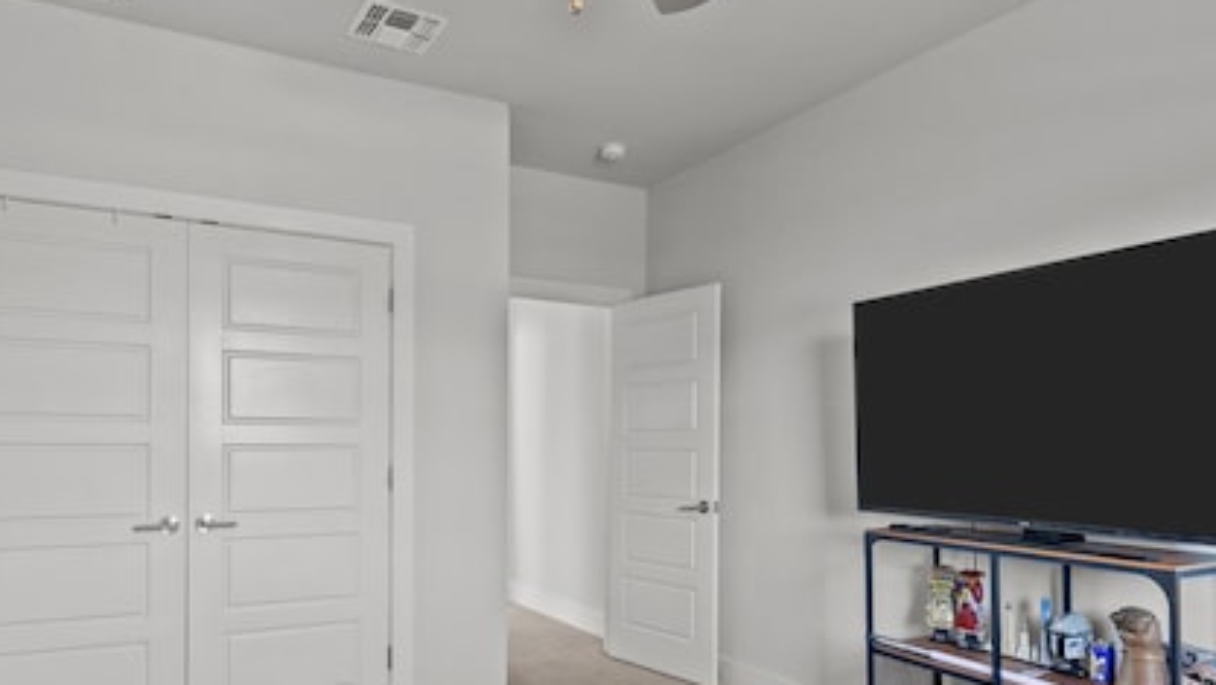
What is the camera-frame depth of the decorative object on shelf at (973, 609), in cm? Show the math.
Opposite edges: (971, 568), (971, 649)
Actual size parallel to the image plane ≈ 28.1 cm
Apparent size = 649 - 568 = 81 px
Focal length ≈ 850 px
Distance = focal length · actual size / apparent size = 850 · 28.1 / 81 = 294.9 cm
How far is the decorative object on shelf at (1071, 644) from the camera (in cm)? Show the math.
Opposite edges: (1068, 612), (1068, 673)
Actual size parallel to the image plane ≈ 18.6 cm
Apparent size = 673 - 612 = 61 px
Distance = focal length · actual size / apparent size = 850 · 18.6 / 61 = 259.2 cm
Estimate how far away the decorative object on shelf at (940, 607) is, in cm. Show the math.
Opposite edges: (941, 565), (938, 640)
Actual size parallel to the image plane ≈ 26.6 cm
Apparent size = √((941 - 938)² + (640 - 565)²) = 75 px
Distance = focal length · actual size / apparent size = 850 · 26.6 / 75 = 301.5 cm
